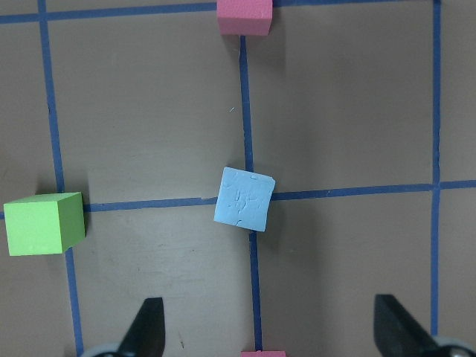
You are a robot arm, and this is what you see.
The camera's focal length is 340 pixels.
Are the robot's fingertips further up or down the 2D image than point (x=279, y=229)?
down
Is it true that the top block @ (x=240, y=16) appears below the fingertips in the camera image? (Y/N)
N
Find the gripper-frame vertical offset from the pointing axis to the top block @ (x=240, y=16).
20.5 centimetres up
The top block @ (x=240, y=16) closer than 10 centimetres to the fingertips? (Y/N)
N
